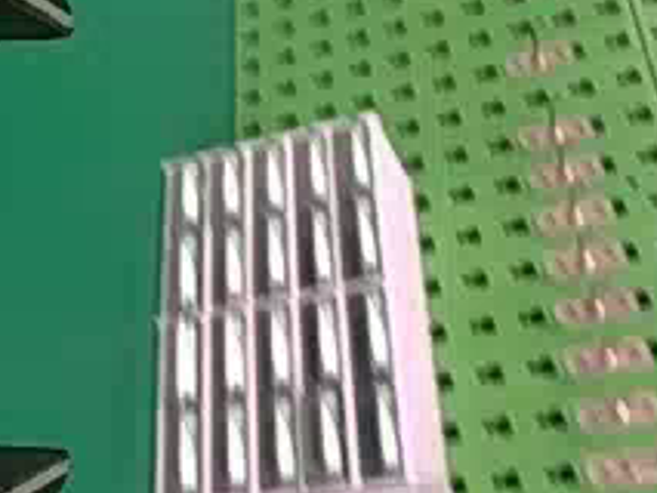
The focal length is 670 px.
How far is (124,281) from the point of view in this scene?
0.584 m

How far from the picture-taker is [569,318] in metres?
0.635

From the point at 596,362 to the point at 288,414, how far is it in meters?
0.295

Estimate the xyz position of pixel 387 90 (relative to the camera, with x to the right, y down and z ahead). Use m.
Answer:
(0.072, -0.189, 0.805)

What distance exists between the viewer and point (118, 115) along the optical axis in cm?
62.2

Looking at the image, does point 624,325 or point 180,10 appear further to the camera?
point 180,10

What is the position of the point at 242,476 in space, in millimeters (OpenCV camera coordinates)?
(-67, 182, 533)

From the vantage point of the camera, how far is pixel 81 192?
1.808 feet

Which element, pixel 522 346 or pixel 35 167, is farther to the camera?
pixel 522 346

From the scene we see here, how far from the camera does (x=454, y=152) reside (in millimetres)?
747

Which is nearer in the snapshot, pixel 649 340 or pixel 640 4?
pixel 649 340

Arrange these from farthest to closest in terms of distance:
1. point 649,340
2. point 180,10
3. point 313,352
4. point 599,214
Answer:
point 180,10, point 599,214, point 649,340, point 313,352

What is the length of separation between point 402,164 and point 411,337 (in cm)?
24.2

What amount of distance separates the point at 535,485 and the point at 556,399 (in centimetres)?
8.1

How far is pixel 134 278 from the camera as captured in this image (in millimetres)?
598

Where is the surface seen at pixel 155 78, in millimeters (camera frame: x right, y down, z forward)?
(-176, -173, 695)

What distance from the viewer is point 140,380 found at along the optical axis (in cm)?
58.0

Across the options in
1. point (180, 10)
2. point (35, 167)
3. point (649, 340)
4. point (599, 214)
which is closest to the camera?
point (35, 167)

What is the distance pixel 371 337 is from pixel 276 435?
0.112m

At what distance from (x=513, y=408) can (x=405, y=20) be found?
1.623 ft

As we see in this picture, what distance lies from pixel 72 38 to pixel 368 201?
0.937 feet

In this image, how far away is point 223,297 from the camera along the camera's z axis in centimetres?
60.4

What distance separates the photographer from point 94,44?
60.2cm
